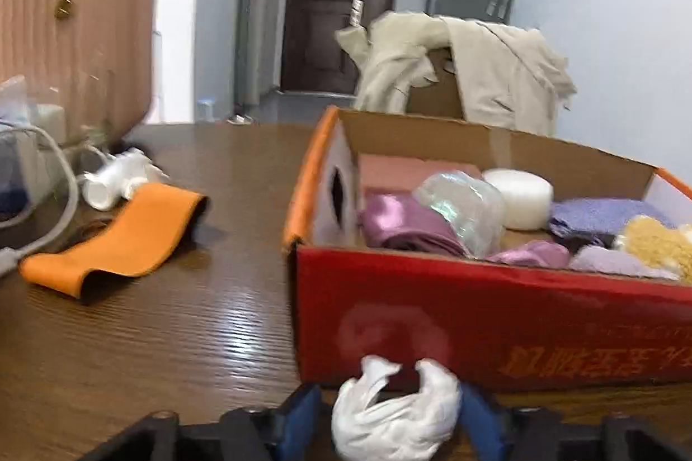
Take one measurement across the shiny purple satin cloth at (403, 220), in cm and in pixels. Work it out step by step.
True size ≈ 4.0 cm
Endpoints: (360, 216), (450, 226)
Size in pixels = √((450 - 360)² + (226 - 216)²) = 91 px
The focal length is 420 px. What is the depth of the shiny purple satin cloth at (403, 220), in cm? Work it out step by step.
Distance from the camera = focal length · true size / size in pixels = 420 · 4.0 / 91 = 18.5 cm
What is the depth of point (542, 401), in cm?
18.2
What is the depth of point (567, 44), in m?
1.57
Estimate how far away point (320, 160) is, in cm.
20.7
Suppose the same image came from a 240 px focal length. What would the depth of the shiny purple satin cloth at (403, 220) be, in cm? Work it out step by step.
Distance from the camera = focal length · true size / size in pixels = 240 · 4.0 / 91 = 10.5 cm
